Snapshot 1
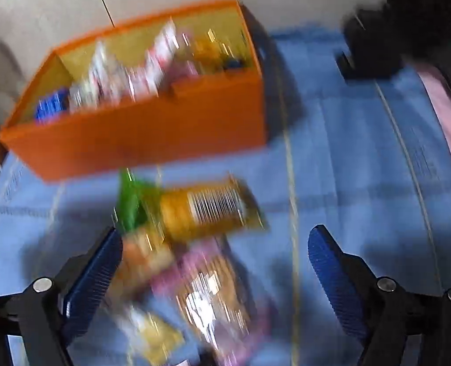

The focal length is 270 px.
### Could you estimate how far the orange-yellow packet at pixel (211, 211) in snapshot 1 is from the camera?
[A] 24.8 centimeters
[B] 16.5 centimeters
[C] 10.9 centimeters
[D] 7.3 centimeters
[A]

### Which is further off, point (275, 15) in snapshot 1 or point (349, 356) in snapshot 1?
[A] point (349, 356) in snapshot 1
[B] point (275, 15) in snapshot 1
[B]

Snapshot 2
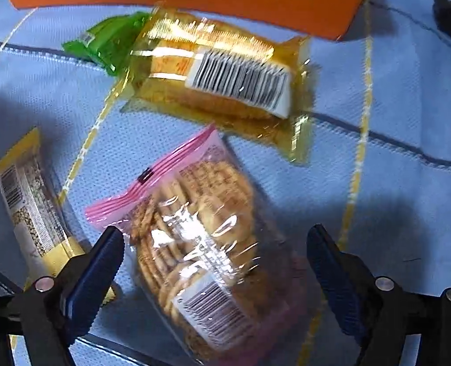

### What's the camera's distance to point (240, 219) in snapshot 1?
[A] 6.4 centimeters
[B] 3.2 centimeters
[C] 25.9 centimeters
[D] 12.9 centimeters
[C]

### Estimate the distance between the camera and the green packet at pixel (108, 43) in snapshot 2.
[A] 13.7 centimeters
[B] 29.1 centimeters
[A]

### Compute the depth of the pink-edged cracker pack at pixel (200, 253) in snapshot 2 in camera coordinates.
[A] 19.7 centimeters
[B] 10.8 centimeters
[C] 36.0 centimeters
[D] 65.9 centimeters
[B]

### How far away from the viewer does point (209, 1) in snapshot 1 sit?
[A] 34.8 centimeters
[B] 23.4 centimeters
[A]

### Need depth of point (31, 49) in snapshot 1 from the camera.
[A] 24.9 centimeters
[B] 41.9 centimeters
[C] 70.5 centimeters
[B]

